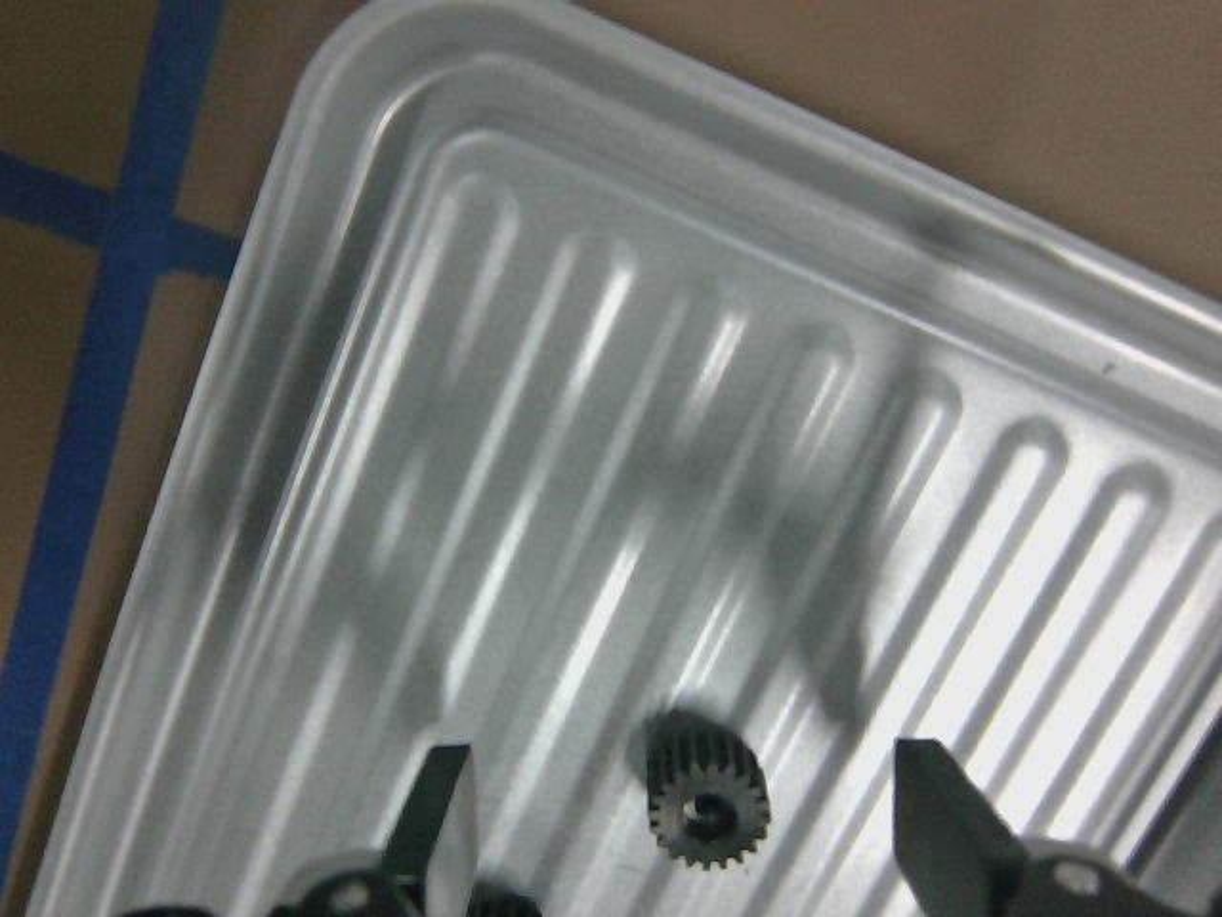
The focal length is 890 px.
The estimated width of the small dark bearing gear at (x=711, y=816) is 20 millimetres.
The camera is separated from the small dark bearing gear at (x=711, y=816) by 159 millimetres.
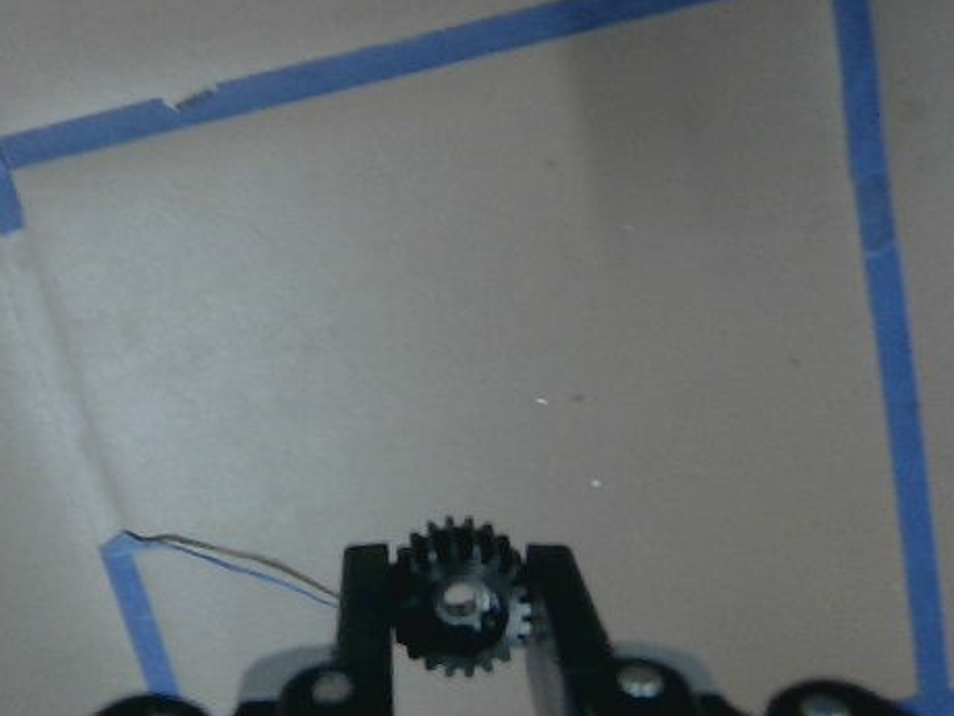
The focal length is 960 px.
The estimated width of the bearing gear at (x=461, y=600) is 20 millimetres.
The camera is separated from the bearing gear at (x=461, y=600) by 148 millimetres.
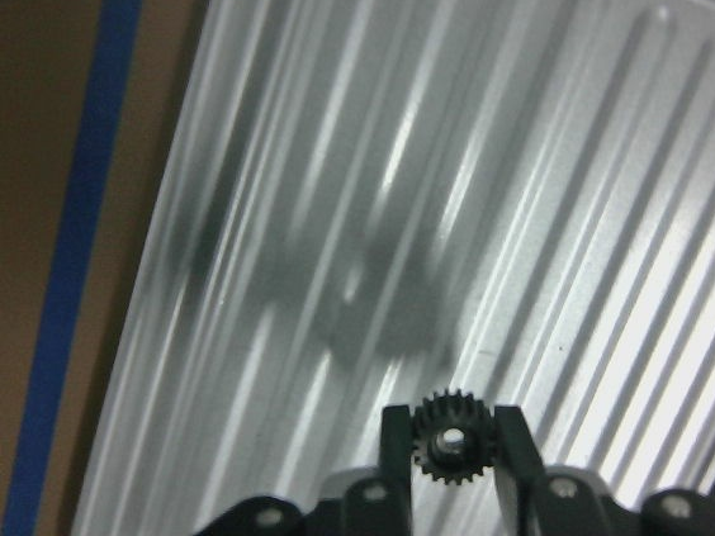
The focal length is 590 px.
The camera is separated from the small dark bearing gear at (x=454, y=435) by 150 millimetres.
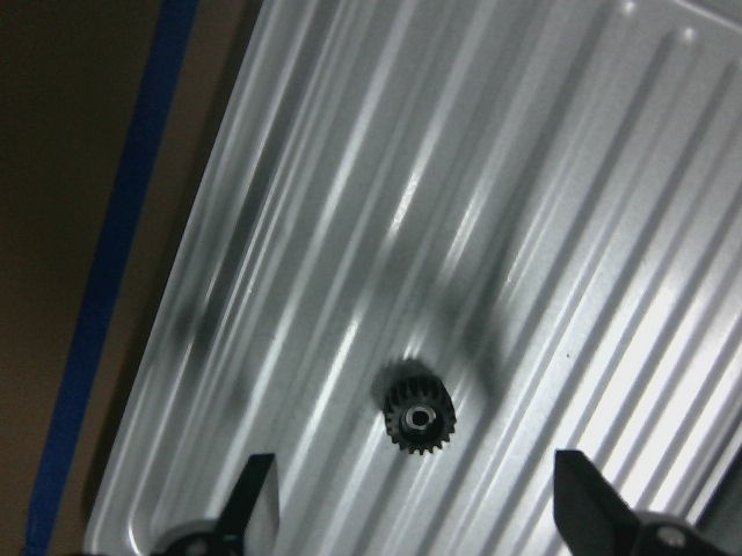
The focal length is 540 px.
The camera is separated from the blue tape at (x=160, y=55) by 154 millimetres.
